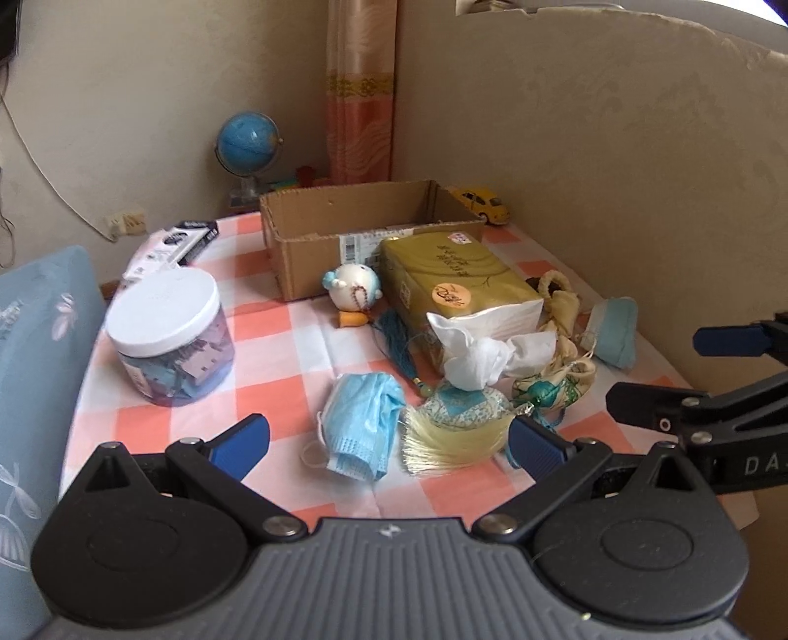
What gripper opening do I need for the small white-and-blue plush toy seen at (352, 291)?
5 centimeters
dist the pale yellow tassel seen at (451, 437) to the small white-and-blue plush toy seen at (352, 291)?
15 centimeters
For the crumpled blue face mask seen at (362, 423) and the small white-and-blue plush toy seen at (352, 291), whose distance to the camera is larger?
the small white-and-blue plush toy
